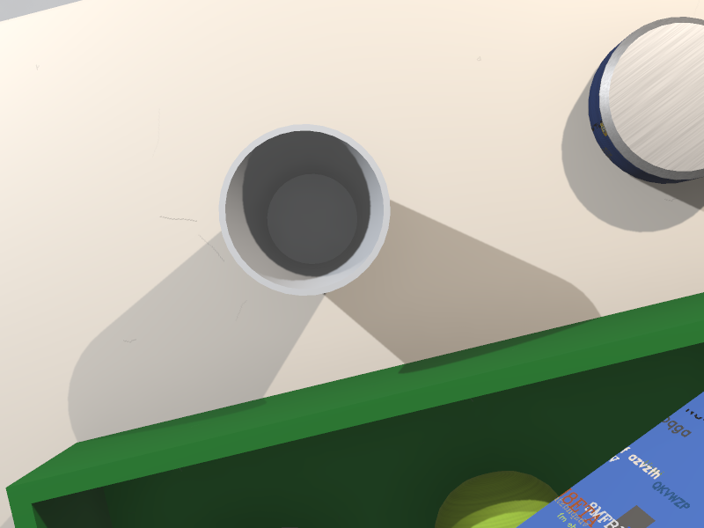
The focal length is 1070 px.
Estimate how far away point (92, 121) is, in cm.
58.9
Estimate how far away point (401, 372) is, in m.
0.548
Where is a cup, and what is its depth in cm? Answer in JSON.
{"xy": [304, 209], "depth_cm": 58.4}
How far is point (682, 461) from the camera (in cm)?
45.9
